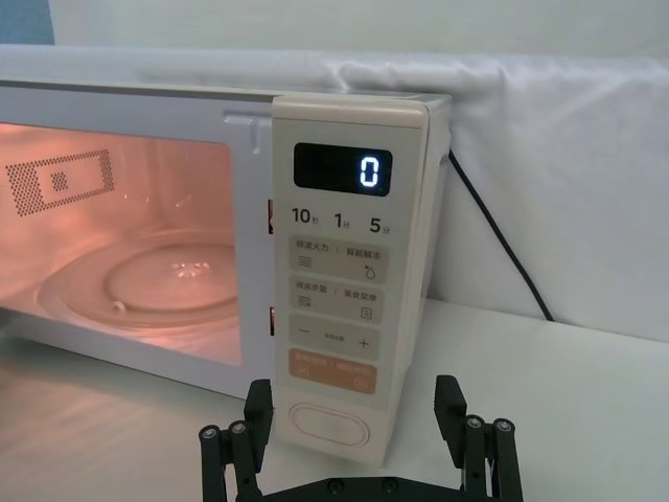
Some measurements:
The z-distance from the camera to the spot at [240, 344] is 283 mm.
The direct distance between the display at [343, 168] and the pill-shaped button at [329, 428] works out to 179 mm.
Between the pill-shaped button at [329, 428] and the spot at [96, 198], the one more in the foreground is the pill-shaped button at [329, 428].
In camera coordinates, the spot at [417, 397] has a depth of 379 mm.
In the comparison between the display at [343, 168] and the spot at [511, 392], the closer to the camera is the display at [343, 168].
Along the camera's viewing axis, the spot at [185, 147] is 582 mm out.
